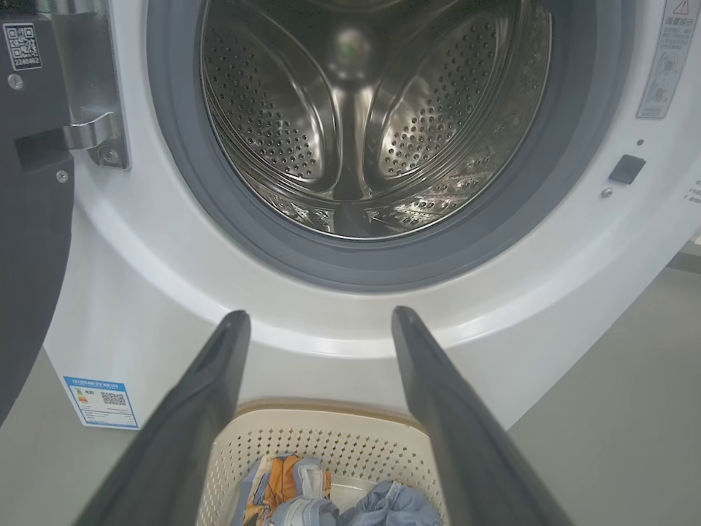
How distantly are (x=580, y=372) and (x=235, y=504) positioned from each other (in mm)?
696

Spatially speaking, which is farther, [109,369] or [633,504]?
[633,504]

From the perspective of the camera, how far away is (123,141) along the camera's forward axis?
0.755ft

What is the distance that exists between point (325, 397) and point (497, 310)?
0.698 ft

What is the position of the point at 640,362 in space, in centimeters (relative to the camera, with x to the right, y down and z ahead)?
(64.4, 22.2, 81.9)

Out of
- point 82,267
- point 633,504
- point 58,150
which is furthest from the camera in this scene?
point 633,504

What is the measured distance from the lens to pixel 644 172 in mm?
289

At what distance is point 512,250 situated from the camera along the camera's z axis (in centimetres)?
33.1

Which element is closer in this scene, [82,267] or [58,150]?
[58,150]

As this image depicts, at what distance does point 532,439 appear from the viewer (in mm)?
599

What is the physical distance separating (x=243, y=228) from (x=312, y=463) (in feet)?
1.043

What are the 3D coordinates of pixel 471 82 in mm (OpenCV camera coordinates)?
(183, -274, 544)

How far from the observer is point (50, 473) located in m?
0.391

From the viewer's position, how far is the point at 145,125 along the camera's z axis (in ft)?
0.746

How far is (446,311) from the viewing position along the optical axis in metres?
0.368

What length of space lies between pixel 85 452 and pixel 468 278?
0.492m

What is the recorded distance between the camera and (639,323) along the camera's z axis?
945mm

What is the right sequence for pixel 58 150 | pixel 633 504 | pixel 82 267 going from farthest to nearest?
1. pixel 633 504
2. pixel 82 267
3. pixel 58 150

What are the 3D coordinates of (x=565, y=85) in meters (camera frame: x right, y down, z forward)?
(0.153, -0.126, 0.256)

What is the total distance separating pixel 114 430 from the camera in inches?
17.63

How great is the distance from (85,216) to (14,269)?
0.083 m

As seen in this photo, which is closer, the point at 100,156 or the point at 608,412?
the point at 100,156

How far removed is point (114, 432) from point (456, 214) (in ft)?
1.618
